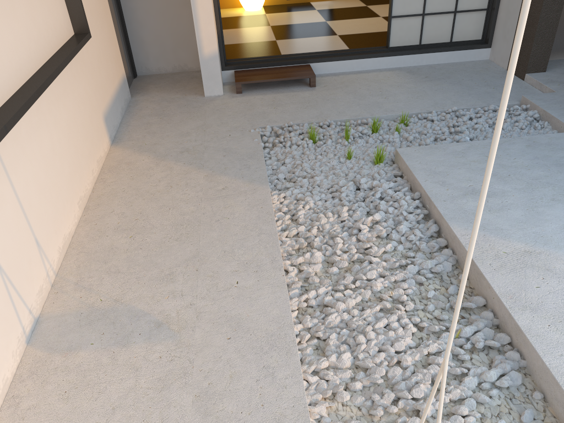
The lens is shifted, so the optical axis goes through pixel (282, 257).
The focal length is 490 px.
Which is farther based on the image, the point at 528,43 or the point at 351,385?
the point at 528,43

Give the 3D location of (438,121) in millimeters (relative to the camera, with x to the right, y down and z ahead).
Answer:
(1170, -1019, 3644)

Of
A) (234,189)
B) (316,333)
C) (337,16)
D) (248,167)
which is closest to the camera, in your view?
(316,333)

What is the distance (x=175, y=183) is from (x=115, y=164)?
21.4 inches

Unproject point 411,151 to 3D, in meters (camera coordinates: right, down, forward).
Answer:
(0.81, -0.67, 3.05)

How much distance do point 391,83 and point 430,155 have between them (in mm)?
1548

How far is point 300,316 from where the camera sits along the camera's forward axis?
2.09 metres

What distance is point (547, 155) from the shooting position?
2902 mm

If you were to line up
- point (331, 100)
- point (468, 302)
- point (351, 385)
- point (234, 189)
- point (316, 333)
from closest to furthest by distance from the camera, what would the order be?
point (351, 385), point (316, 333), point (468, 302), point (234, 189), point (331, 100)

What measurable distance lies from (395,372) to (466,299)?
1.82ft

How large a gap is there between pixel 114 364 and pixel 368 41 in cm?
429

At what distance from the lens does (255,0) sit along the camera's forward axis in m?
6.33

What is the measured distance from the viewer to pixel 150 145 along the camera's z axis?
3480 mm

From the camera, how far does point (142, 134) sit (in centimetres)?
365

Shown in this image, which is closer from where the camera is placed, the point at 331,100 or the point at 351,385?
the point at 351,385

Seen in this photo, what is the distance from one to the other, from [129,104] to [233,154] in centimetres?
147

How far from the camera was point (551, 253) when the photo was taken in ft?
7.10

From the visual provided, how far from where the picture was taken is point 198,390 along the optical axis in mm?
1741

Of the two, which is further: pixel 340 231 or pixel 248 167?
pixel 248 167

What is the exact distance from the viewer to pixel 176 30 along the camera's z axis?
465cm

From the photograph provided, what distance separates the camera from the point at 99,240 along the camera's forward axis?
254cm

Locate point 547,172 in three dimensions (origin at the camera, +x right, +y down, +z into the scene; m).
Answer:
(1.50, -0.48, 2.74)

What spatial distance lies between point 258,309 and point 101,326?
66 centimetres
